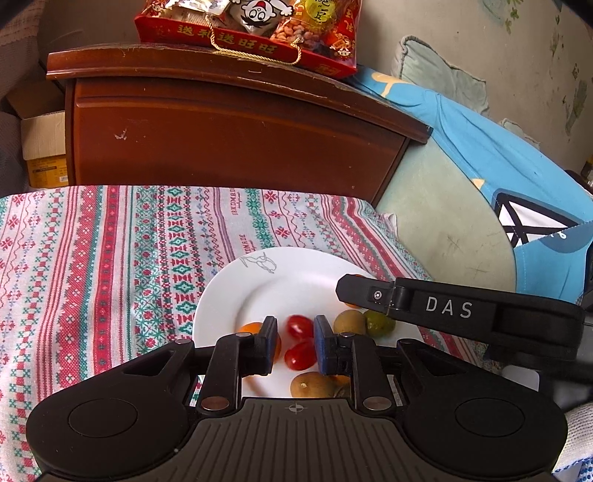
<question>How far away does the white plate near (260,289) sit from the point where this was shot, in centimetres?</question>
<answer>~23.3 centimetres</answer>
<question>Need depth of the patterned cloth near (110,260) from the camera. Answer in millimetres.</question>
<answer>~201 millimetres</answer>
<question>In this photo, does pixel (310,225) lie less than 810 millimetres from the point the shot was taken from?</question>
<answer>Yes</answer>
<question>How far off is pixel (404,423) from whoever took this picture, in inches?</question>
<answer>~2.0 inches</answer>
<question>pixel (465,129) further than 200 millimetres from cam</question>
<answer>Yes</answer>
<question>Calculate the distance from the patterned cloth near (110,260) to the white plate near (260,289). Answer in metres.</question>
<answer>~0.137 metres</answer>
